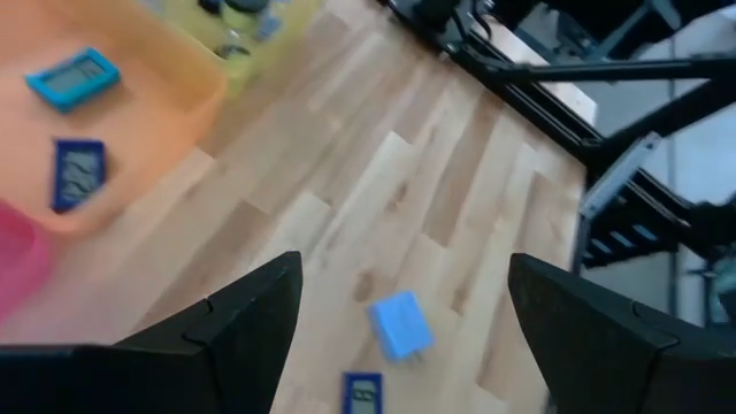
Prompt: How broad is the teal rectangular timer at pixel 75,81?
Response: 4.1 centimetres

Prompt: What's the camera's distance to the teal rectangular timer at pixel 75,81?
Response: 33.0 centimetres

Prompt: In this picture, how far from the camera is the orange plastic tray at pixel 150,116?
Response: 36.1 centimetres

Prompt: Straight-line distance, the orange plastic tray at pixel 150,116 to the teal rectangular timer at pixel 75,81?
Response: 6.3 centimetres

